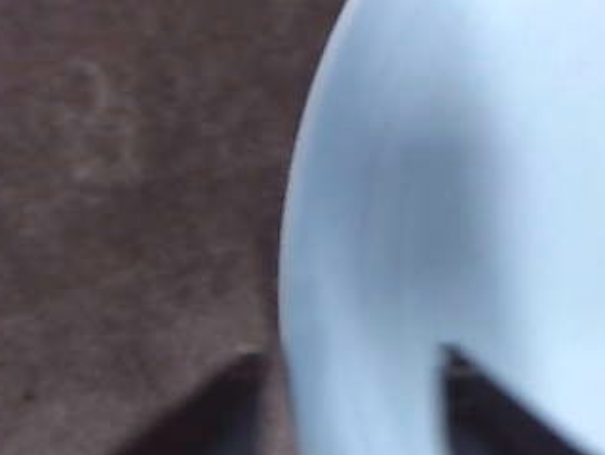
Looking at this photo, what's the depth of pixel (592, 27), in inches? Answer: roughly 6.6 in
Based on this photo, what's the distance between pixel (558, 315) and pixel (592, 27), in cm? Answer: roughly 5.7 cm
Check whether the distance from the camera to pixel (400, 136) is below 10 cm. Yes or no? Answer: no
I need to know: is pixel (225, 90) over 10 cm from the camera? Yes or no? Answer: yes
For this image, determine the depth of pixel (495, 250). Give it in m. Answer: roughly 0.165 m
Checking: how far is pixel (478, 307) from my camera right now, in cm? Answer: roughly 16.4 cm
